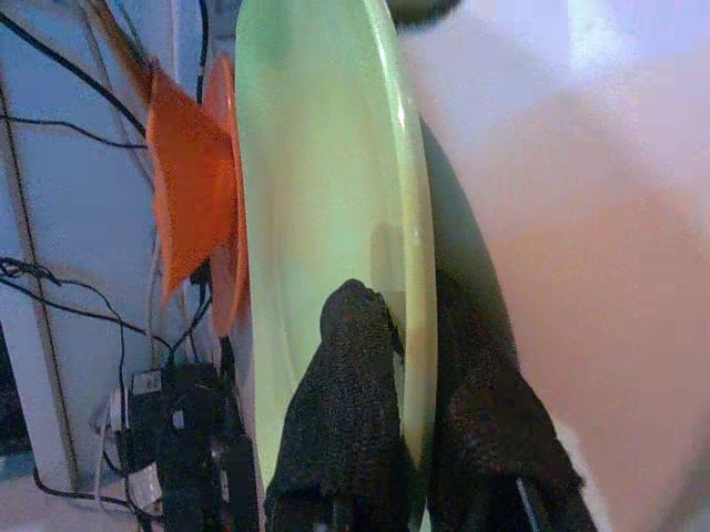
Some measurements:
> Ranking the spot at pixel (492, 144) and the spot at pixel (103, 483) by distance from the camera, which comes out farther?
the spot at pixel (103, 483)
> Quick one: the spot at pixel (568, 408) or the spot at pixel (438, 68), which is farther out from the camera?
the spot at pixel (438, 68)
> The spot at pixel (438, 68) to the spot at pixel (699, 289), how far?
76 millimeters
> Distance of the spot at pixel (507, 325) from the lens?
99 millimeters
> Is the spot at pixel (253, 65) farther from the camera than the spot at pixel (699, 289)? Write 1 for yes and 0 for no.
1
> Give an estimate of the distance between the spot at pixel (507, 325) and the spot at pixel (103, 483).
721 millimeters
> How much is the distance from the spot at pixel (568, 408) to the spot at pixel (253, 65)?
175 millimeters
